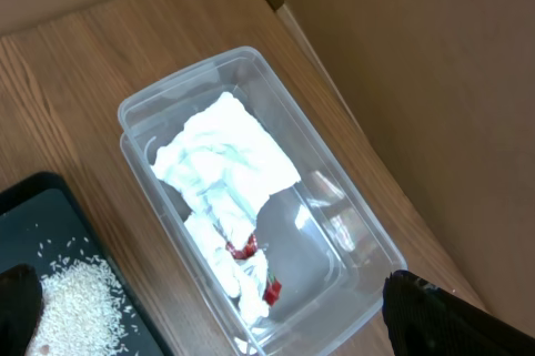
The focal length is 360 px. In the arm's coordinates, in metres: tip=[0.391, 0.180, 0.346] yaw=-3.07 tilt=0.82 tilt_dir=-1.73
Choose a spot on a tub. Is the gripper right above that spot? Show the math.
Tub: at (346, 217)
Where the gripper would land: (142, 282)
Error right in the image ≈ 0.232 m
Error up in the image ≈ 0.077 m
Image right, in the arm's axes = (cos(yaw), sin(yaw)) = (cos(-3.07), sin(-3.07)) = (-0.997, -0.072)
Image up, in the arm's axes = (-sin(yaw), cos(yaw)) = (0.072, -0.997)
Move = error right · image right + error up · image up = 0.232 · (-0.997, -0.072) + 0.077 · (0.072, -0.997) = (-0.226, -0.093) m
Target = tip + move = (0.391, 0.180) + (-0.226, -0.093) = (0.165, 0.087) m
Distance to move = √((-0.226)² + (-0.093)²) = 0.244 m
Lined up (within 0.02 m)? 0.244 ≥ 0.02, so no
